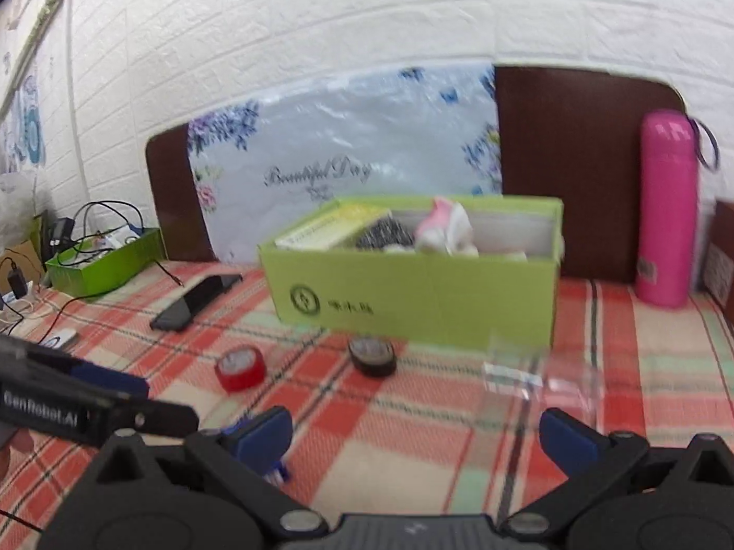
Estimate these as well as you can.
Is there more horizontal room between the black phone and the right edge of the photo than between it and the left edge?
yes
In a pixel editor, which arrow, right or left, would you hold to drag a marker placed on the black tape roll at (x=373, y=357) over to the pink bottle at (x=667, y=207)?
right
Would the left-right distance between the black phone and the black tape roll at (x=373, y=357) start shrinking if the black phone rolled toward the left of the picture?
no
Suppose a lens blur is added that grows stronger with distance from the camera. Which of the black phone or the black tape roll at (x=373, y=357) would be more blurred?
the black phone
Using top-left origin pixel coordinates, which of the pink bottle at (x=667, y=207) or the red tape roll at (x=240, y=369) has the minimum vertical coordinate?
the pink bottle
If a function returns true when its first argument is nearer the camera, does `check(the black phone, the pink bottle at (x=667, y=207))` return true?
no
